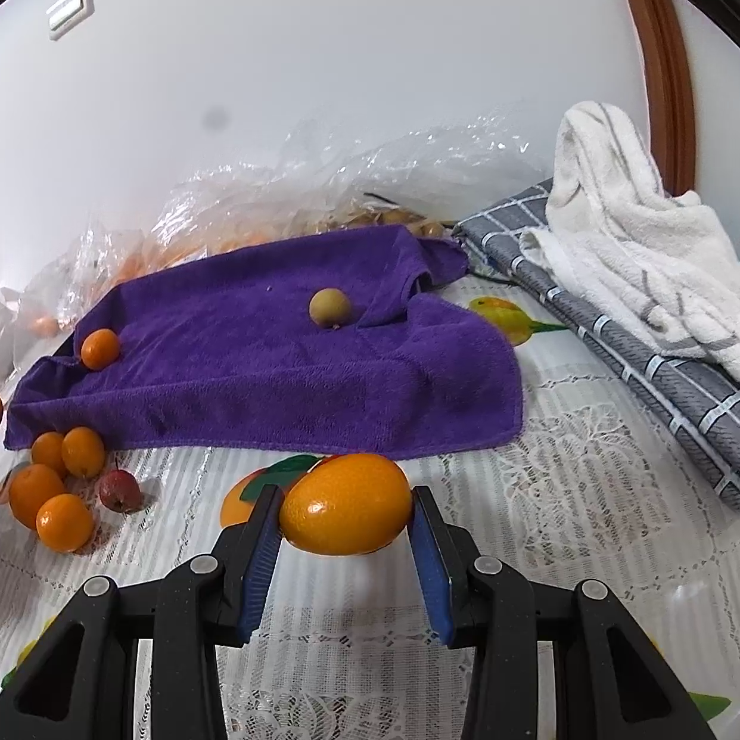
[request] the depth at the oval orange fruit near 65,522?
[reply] Close to 141 mm.
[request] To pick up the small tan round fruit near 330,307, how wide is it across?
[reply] It measures about 29 mm.
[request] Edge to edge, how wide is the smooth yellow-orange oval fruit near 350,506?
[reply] Close to 39 mm.
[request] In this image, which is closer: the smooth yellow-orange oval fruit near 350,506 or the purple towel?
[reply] The smooth yellow-orange oval fruit, it seems.
